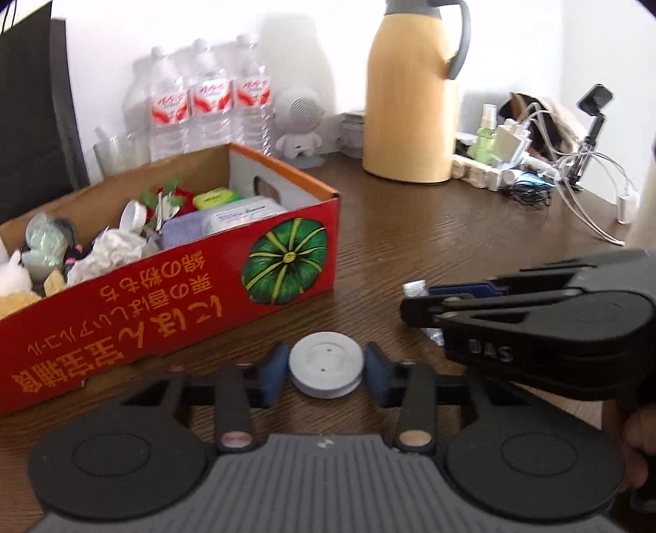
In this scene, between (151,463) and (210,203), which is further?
(210,203)

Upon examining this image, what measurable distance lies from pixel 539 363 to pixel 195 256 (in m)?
0.154

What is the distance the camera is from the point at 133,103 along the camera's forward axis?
33.2cm

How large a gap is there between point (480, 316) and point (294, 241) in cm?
11.3

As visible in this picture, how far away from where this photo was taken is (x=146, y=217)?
0.928 feet

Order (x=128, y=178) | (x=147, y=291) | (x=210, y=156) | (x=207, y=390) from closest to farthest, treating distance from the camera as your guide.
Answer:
(x=207, y=390)
(x=147, y=291)
(x=128, y=178)
(x=210, y=156)

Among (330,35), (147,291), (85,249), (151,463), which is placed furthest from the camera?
(330,35)

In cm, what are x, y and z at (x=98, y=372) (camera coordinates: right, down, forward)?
(-14.0, 6.0, 14.2)

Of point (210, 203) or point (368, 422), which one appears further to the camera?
point (210, 203)

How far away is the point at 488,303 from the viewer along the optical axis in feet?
0.356

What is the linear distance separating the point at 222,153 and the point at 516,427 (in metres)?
0.375

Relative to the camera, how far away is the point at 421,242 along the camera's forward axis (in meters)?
0.279

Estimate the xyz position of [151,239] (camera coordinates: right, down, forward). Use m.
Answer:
(-0.164, -0.034, 0.252)

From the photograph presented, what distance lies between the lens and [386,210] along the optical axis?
338 mm

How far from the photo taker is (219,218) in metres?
0.213

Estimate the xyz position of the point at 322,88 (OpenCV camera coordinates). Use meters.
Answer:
(-0.009, -0.341, 0.486)

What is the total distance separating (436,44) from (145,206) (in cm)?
41.1

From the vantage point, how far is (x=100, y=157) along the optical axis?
1.044 feet

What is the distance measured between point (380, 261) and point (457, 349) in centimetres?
15.0

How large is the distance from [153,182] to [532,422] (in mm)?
379

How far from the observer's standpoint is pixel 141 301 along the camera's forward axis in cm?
14.0

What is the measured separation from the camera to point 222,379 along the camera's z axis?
0.086 m
